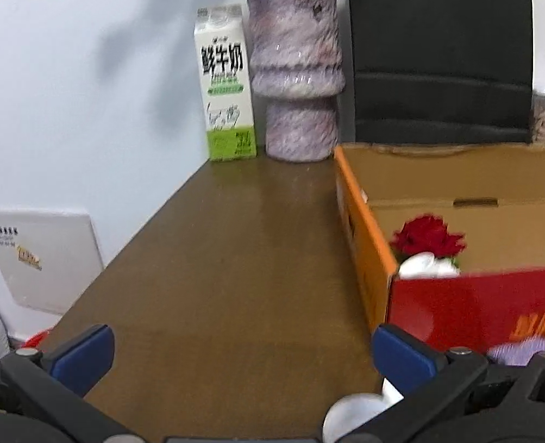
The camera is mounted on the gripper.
Could you estimate how far the spot at (154,16) is from the camera? Answer: 62.5 cm
From this vantage point, how far off is the spot at (250,18)? Answer: 50.8 cm
Distance from camera to the spot at (520,95): does it exceed 90 cm? Write 1 for yes and 0 for no. Answer: 0
Looking at this photo, would you say the spot at (244,93) is nearer to the camera than the spot at (452,442)? Write 1 for yes and 0 for no. Answer: 0
How far away from the viewer does the spot at (413,139) sit? Answer: 52.5 cm
The spot at (520,95) to the spot at (452,442), how far? Answer: 54.8 cm
How far from the camera would you say the spot at (457,331) is? Answer: 21.5 cm
